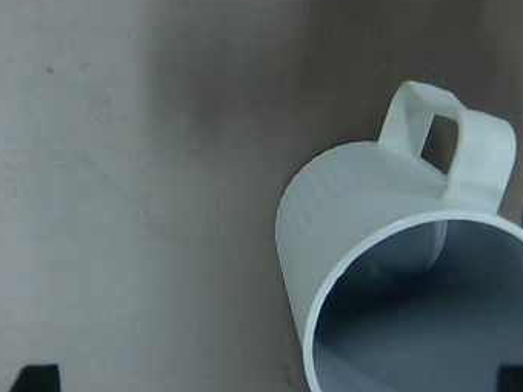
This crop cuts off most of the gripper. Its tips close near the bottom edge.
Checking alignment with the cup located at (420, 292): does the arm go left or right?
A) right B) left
A

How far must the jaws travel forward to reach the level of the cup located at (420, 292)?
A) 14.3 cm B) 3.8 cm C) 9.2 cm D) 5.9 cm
A

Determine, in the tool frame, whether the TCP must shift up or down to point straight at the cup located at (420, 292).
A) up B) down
B

